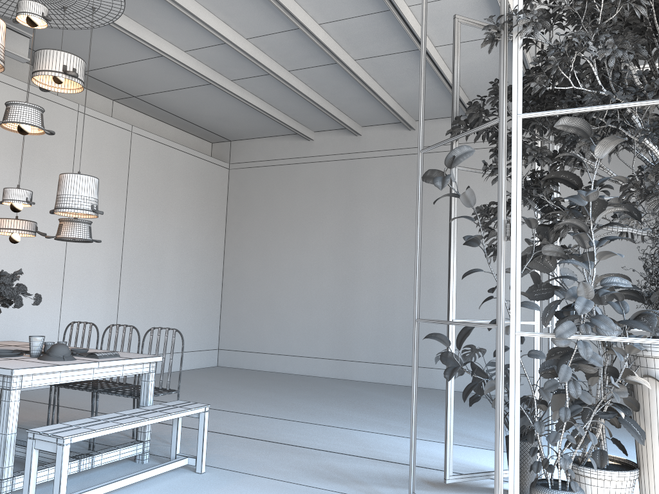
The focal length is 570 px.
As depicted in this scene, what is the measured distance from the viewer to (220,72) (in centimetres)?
778

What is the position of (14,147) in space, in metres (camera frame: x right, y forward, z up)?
(-3.91, 7.08, 1.23)

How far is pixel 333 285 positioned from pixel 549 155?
6322 millimetres

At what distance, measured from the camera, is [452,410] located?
155 inches

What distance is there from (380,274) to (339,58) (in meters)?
3.84

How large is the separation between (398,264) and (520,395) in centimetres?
271

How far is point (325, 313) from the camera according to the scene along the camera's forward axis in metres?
9.82

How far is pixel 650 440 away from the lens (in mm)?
3226

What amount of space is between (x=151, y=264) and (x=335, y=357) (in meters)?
3.40

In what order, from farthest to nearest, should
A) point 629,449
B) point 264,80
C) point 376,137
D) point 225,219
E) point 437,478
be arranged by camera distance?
point 225,219, point 376,137, point 264,80, point 629,449, point 437,478

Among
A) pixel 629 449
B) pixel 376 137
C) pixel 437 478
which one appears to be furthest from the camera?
pixel 376 137

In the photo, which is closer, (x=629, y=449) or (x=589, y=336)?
(x=589, y=336)

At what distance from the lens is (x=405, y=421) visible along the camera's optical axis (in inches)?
245

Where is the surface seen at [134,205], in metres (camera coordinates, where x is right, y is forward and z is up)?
(-3.02, 8.86, 0.64)

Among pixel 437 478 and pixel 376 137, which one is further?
pixel 376 137

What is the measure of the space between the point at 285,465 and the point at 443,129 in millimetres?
6430

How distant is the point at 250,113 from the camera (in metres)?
9.45

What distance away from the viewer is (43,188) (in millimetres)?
7436

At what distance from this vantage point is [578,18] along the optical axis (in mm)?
3460

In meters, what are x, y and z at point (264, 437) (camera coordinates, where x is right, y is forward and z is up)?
(-0.59, 5.23, -1.75)

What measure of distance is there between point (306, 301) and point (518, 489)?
7.37 metres

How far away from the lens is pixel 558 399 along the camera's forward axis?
135 inches

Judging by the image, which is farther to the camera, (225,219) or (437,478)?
(225,219)
